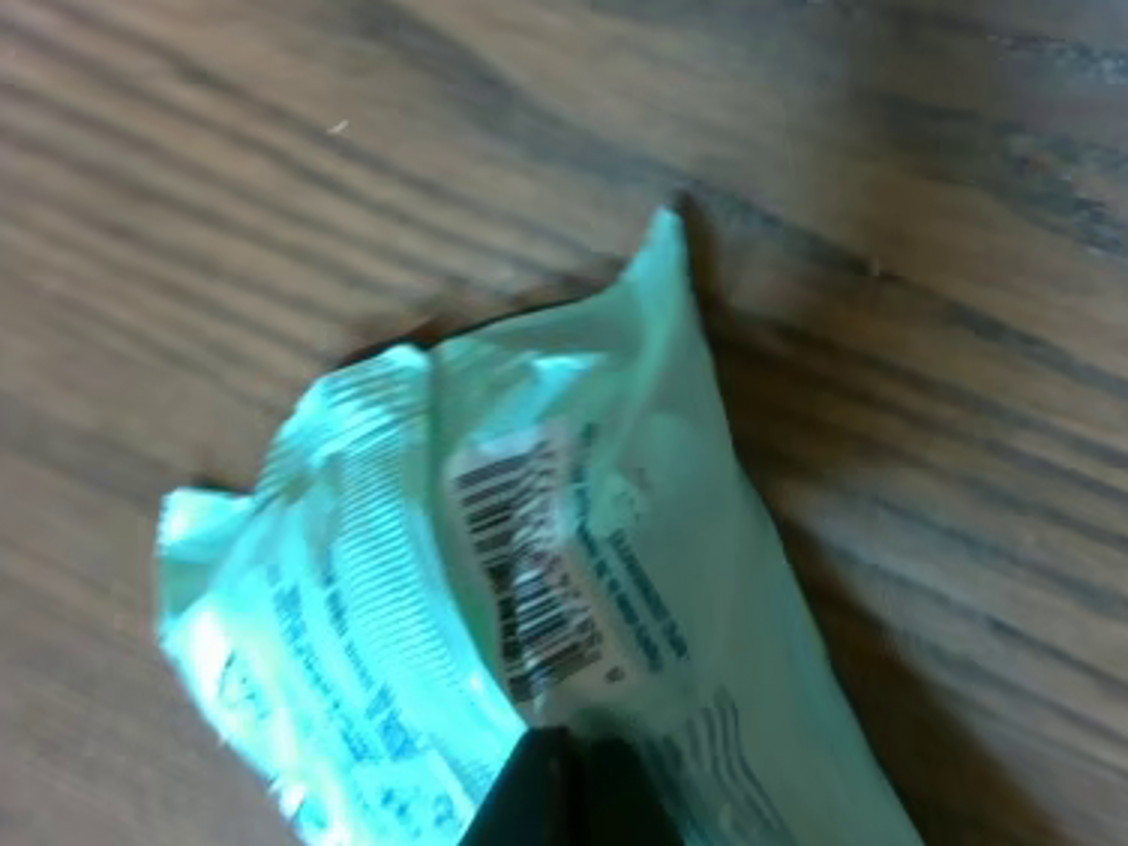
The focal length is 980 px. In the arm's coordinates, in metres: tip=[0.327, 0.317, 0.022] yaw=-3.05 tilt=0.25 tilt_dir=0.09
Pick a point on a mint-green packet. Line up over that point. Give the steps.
Mint-green packet: pixel (493, 565)
Spot straight below the gripper: (639, 619)
Offset right in the picture ≈ -0.009 m
Offset up in the picture ≈ 0.022 m
Picture right, in the arm's axes = (cos(yaw), sin(yaw)) = (cos(-3.05), sin(-3.05)) = (-0.996, -0.091)
Picture up, in the arm's axes = (-sin(yaw), cos(yaw)) = (0.091, -0.996)
Move = offset right × picture right + offset up × picture up = -0.009 × (-0.996, -0.091) + 0.022 × (0.091, -0.996) = (0.011, -0.021) m
Goal = tip + move = (0.327, 0.317) + (0.011, -0.021) = (0.338, 0.296) m
Distance to move = √(0.011² + (-0.021)²) = 0.024 m
Lined up already (within 0.02 m)? 0.024 ≥ 0.02, so no
